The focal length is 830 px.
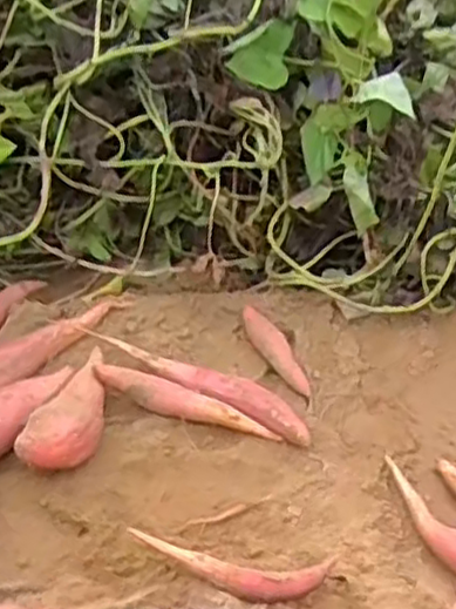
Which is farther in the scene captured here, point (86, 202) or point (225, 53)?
point (86, 202)

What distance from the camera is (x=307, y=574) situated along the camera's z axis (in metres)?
0.68

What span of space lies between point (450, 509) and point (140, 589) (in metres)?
0.29

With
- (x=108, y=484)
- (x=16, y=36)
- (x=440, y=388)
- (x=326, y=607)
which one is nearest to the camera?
(x=326, y=607)

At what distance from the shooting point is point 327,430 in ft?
2.74

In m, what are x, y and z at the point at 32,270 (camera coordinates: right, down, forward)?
(-0.247, -0.042, 1.075)

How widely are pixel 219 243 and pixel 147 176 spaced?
0.15m

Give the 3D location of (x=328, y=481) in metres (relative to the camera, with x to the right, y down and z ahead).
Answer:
(0.098, 0.172, 0.795)

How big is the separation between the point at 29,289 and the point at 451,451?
1.692 feet

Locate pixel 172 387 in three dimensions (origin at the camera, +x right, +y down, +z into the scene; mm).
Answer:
(-56, 85, 846)

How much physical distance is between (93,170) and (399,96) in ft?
1.11

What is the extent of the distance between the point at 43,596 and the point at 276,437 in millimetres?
267

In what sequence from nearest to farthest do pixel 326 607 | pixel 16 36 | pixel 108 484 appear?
1. pixel 326 607
2. pixel 108 484
3. pixel 16 36

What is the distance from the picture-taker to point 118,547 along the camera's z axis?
0.73 metres

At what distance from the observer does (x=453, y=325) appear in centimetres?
94.4

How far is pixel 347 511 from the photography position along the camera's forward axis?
77.2cm

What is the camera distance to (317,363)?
897mm

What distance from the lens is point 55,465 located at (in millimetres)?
759

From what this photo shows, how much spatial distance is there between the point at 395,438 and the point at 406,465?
3.2cm

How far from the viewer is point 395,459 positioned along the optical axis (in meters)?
0.81

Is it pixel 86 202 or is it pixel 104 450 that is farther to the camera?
pixel 86 202

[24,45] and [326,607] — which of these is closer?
[326,607]

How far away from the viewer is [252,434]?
83.5 centimetres
